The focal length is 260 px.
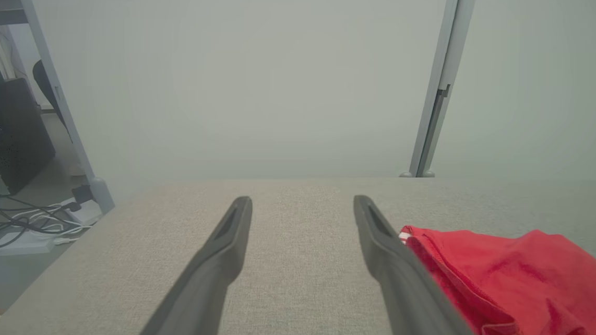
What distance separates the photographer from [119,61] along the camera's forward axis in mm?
646

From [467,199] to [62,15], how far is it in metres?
0.935

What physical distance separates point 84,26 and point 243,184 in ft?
1.839

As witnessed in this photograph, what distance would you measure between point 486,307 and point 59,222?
4.313 feet

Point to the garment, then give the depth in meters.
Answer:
(521, 283), 0.207 meters

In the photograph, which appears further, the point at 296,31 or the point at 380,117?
the point at 380,117

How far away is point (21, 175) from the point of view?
1168mm

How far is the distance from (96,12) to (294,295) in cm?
75.4

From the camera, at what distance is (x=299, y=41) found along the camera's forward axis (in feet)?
2.104

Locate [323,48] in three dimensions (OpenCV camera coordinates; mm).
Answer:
(63, -295, 647)

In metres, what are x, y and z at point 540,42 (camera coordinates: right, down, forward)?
(0.630, -0.327, 0.632)

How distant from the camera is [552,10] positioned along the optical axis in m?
0.601

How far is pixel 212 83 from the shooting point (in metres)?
0.677

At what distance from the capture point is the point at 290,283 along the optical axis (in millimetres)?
256

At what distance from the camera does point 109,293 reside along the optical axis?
0.254 meters

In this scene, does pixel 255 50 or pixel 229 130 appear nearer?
pixel 255 50

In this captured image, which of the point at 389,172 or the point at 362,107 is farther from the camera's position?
the point at 389,172

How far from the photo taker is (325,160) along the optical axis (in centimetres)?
77.3
